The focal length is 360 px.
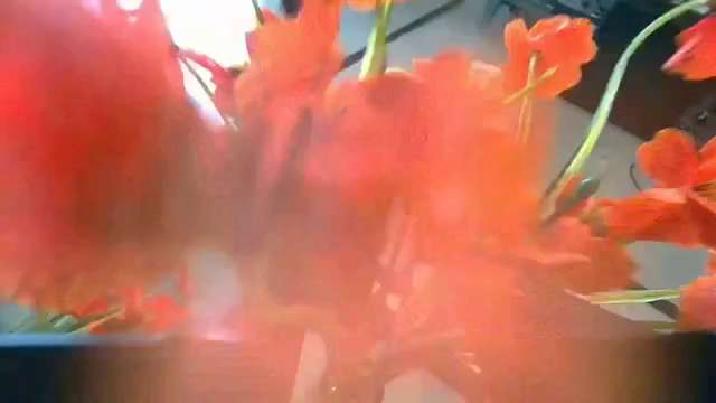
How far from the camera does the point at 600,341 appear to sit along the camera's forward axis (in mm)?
54

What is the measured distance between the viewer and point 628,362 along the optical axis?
48 mm

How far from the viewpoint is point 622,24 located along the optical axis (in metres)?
2.080

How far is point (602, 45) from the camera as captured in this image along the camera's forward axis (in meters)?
2.180

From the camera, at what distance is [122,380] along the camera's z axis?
3.4 cm

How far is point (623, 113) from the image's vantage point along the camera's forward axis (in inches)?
91.67
